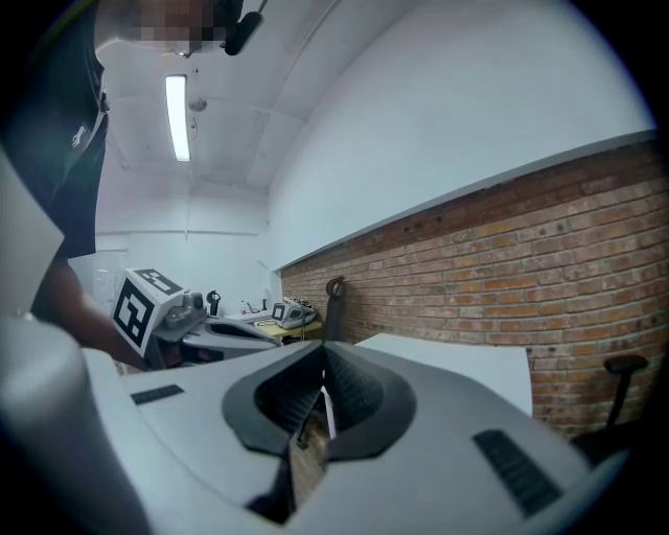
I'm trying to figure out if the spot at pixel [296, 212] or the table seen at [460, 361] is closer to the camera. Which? The table seen at [460, 361].
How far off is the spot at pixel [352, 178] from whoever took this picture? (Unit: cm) 97.9 centimetres.
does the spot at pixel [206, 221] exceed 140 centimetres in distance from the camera Yes.
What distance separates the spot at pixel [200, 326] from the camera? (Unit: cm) 15.2 centimetres.
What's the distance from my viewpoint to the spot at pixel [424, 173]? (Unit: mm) 593 millimetres.
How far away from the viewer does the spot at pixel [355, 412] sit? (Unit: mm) 70 millimetres.
